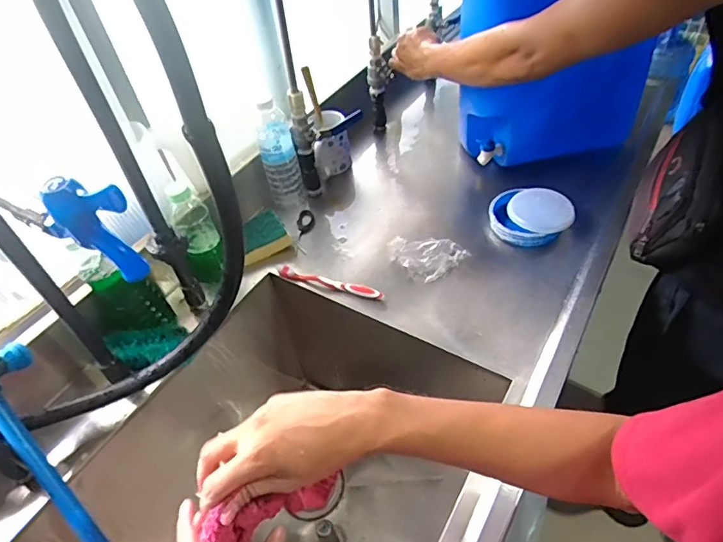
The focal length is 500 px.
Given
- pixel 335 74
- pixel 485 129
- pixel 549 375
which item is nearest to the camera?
pixel 549 375

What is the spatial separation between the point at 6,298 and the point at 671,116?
2.688 meters

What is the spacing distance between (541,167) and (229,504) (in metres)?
0.740

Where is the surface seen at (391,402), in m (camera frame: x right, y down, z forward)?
(0.024, 0.106, 0.398)

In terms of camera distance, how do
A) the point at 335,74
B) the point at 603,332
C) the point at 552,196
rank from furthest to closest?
the point at 603,332 > the point at 335,74 > the point at 552,196

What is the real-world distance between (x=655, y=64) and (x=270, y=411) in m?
2.534

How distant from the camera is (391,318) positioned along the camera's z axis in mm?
728

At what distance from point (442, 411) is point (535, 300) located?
401mm

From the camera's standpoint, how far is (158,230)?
2.152ft

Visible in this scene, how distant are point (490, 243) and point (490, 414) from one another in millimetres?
472

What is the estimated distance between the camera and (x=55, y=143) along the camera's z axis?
2.192 ft

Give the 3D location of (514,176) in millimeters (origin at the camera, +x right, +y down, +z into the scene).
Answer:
(275, -169, 880)

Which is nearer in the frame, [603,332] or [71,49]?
[71,49]

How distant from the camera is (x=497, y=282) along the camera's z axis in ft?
2.522

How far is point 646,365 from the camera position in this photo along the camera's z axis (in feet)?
2.891

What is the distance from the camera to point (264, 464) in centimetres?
36.3

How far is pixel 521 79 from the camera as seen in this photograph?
0.711 meters

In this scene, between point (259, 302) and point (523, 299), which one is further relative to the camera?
point (259, 302)

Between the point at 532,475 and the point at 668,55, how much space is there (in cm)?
236.4

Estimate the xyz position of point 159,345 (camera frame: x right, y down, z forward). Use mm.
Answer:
(-277, 104, 698)

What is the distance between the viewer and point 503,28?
693mm

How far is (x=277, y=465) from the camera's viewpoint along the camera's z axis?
36.4cm

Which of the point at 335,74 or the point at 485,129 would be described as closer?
the point at 485,129
